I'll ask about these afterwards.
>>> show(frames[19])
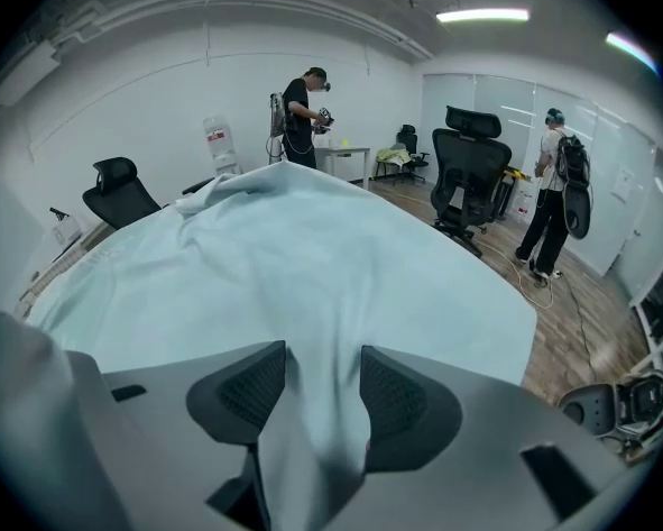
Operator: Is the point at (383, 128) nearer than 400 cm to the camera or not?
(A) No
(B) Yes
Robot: (B) Yes
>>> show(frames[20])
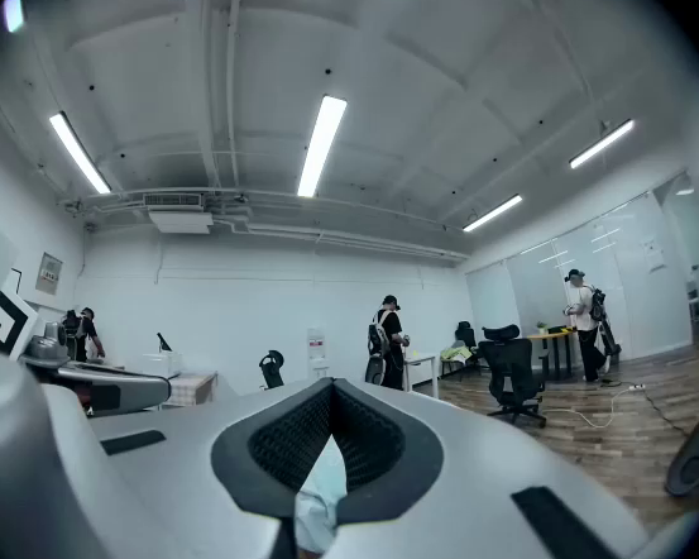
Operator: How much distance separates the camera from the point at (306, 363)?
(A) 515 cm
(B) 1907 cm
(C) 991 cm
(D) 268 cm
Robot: (D) 268 cm
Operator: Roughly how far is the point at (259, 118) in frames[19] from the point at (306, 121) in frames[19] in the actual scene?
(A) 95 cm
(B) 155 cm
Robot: (A) 95 cm
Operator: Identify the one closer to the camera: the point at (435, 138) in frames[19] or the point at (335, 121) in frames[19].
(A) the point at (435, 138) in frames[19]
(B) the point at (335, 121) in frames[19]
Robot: (A) the point at (435, 138) in frames[19]
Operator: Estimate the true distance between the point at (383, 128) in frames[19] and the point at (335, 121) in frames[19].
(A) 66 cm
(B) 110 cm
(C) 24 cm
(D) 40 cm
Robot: (B) 110 cm
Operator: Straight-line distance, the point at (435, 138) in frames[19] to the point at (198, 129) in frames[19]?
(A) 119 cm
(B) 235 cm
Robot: (B) 235 cm
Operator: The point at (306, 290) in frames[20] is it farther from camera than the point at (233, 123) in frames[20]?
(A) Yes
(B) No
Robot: (A) Yes
